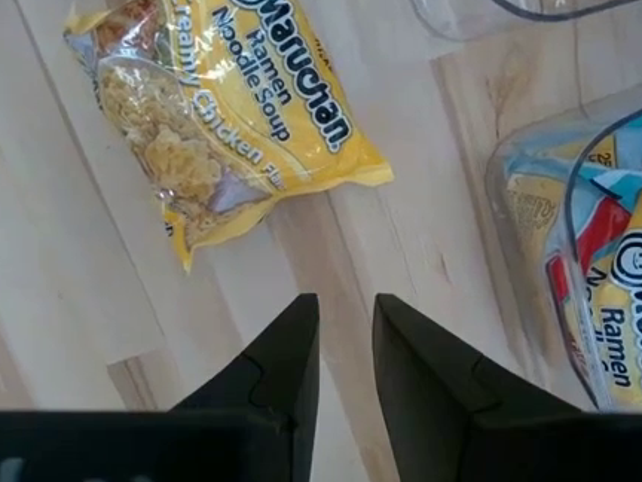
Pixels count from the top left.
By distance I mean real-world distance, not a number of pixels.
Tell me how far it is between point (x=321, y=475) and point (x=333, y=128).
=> About 0.230m, straight-line.
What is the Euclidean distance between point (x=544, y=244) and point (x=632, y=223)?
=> My estimate is 0.039m.
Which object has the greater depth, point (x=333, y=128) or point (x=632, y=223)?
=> Point (x=333, y=128) is more distant.
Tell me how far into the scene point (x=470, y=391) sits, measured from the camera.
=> Close to 0.064m.
